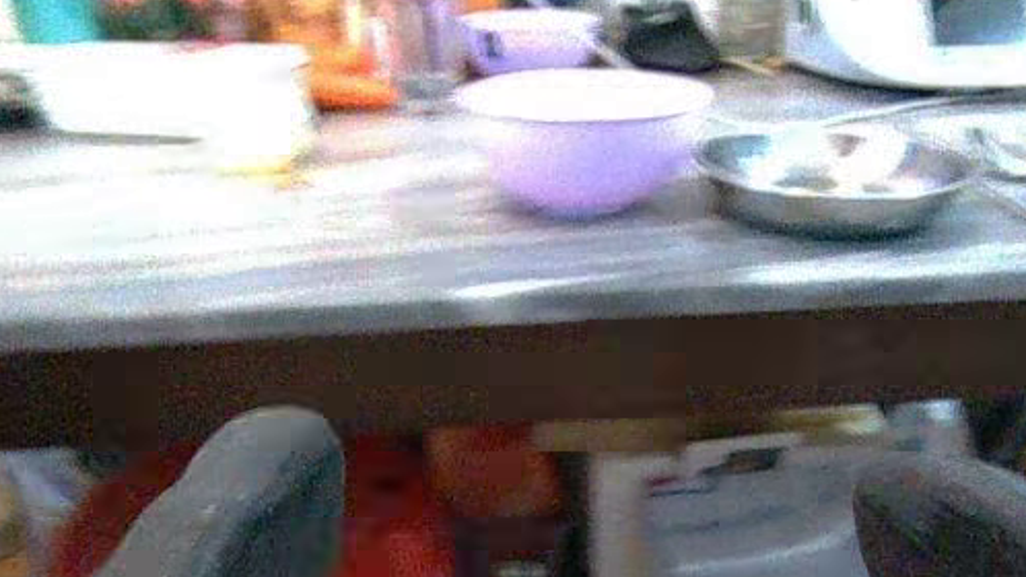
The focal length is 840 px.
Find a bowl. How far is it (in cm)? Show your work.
Pixel: (582, 134)
Edge pixels: (479, 143), (697, 143)
Size in pixels = 697 - 479 = 218 px
True size: about 12.1 cm
Depth = focal length * true size / size in pixels = 840 * 12.1 / 218 = 46.6 cm
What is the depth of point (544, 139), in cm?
43.5
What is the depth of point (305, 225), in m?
0.474
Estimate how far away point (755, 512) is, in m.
0.941
